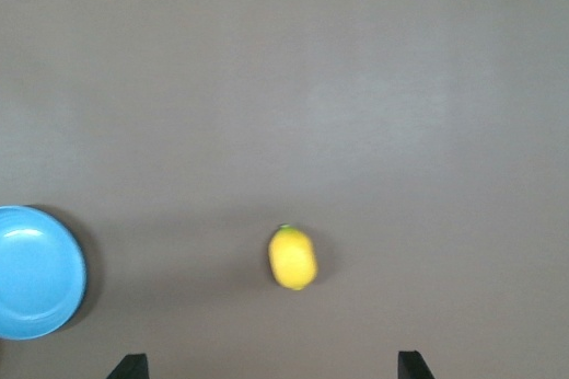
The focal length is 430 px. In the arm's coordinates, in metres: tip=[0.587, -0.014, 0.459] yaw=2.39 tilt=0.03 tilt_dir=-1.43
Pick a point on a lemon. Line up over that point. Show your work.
Lemon: at (291, 251)
Where the gripper would land: (300, 214)
Error right in the picture ≈ -0.011 m
Error up in the picture ≈ -0.043 m
Picture right, in the arm's axes = (cos(yaw), sin(yaw)) = (cos(2.39), sin(2.39)) = (-0.731, 0.683)
Picture up, in the arm's axes = (-sin(yaw), cos(yaw)) = (-0.683, -0.731)
Move = error right · picture right + error up · picture up = -0.011 · (-0.731, 0.683) + (-0.043) · (-0.683, -0.731) = (0.037, 0.024) m
Target = tip + move = (0.587, -0.014) + (0.037, 0.024) = (0.624, 0.010) m
Length of the move = √(0.037² + 0.024²) = 0.044 m
Lined up before moving (within 0.02 m)? 0.044 ≥ 0.02, so no
